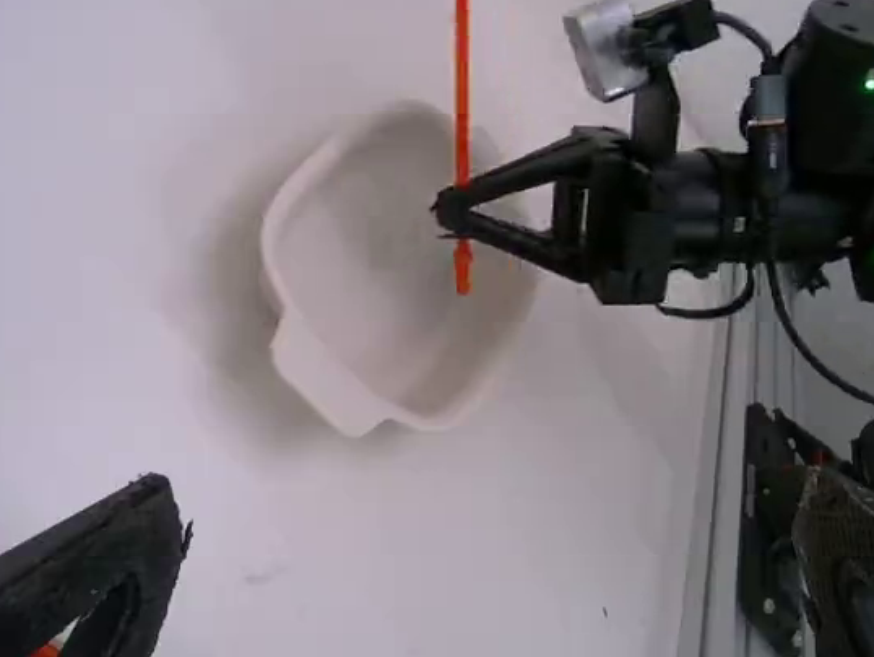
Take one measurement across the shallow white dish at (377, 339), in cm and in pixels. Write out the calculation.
True size ≈ 14.9 cm
Edges: (315, 154), (458, 420)
Apparent size = sqrt((458 - 315)^2 + (420 - 154)^2) = 302 px
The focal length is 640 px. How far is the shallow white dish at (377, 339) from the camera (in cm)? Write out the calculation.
Depth = focal length * true size / apparent size = 640 * 14.9 / 302 = 31.6 cm
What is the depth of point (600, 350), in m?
0.504
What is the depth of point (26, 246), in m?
0.240
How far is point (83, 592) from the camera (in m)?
0.072
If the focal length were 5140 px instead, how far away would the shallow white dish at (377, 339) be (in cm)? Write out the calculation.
Depth = focal length * true size / apparent size = 5140 * 14.9 / 302 = 253.6 cm
